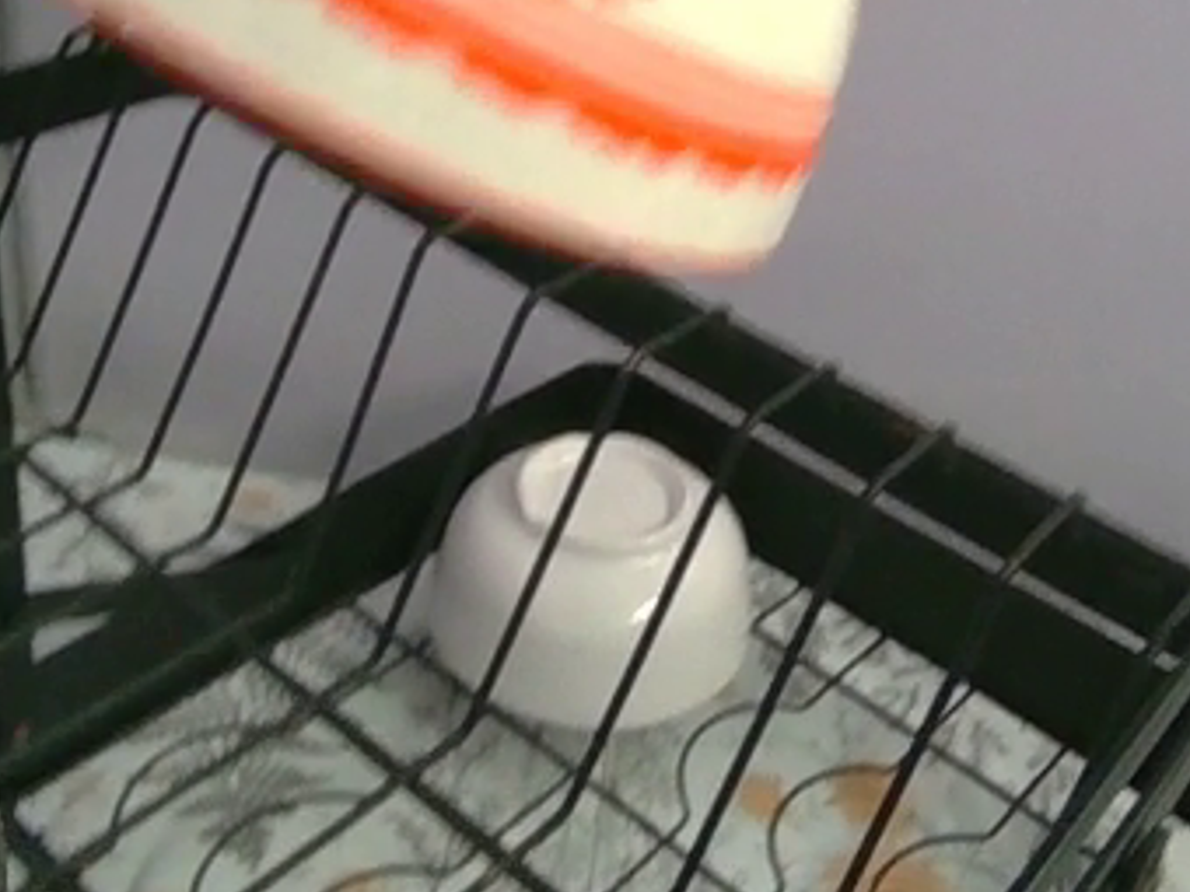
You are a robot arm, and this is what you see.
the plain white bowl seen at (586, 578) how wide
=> Edge to edge, the plain white bowl seen at (586, 578) spans 10.2 centimeters.
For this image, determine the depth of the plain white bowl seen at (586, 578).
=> The distance between the lens and the plain white bowl seen at (586, 578) is 46.8 centimeters.
